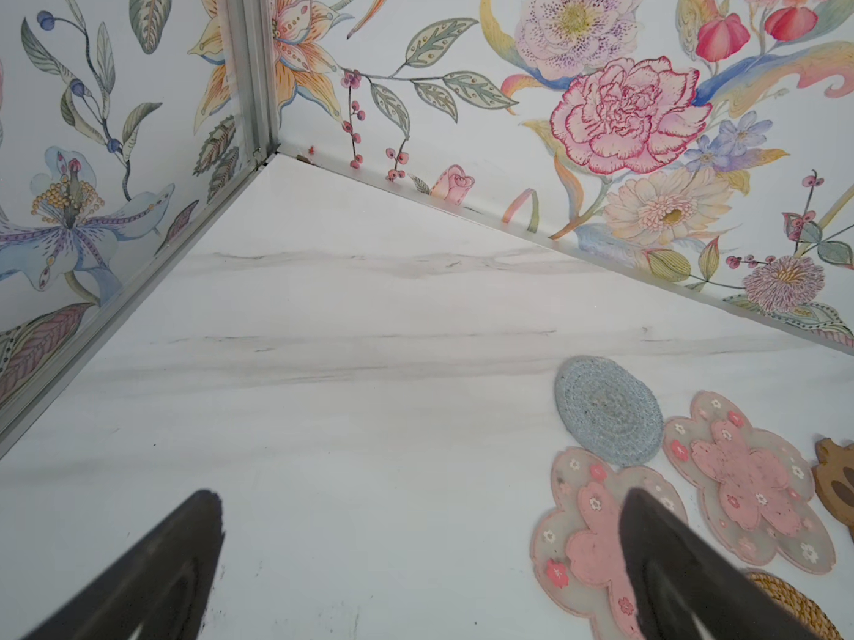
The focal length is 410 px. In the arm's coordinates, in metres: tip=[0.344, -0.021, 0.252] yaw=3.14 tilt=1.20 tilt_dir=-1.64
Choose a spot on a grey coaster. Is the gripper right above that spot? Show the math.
Grey coaster: at (608, 409)
Where the gripper would land: (351, 622)
Error right in the image ≈ 0.234 m
Error up in the image ≈ 0.154 m
Image right, in the arm's axes = (cos(yaw), sin(yaw)) = (cos(3.14), sin(3.14)) = (-1.000, 0.002)
Image up, in the arm's axes = (-sin(yaw), cos(yaw)) = (-0.002, -1.000)
Move = error right × image right + error up × image up = 0.234 × (-1.000, 0.002) + 0.154 × (-0.002, -1.000) = (-0.234, -0.154) m
New position = tip + move = (0.344, -0.021) + (-0.234, -0.154) = (0.110, -0.175) m
Distance to move = √((-0.234)² + (-0.154)²) = 0.280 m
Lined up (within 0.02 m)? 0.280 ≥ 0.02, so no
